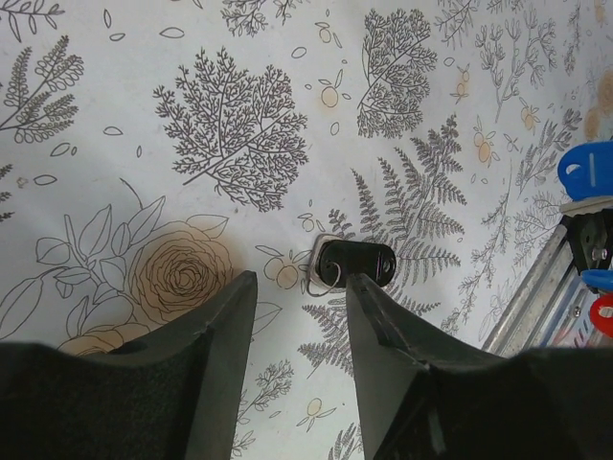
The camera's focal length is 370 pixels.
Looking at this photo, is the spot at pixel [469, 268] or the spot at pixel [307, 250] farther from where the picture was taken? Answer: The spot at pixel [469, 268].
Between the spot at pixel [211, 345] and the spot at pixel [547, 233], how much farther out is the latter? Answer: 207 mm.
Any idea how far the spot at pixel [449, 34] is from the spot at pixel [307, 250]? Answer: 147 mm.
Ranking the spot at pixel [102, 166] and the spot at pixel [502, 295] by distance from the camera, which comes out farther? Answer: The spot at pixel [502, 295].
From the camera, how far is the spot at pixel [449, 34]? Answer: 205 mm.
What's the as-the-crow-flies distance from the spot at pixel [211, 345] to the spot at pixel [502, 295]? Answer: 240 mm.
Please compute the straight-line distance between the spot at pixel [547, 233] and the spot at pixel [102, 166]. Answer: 306 mm.
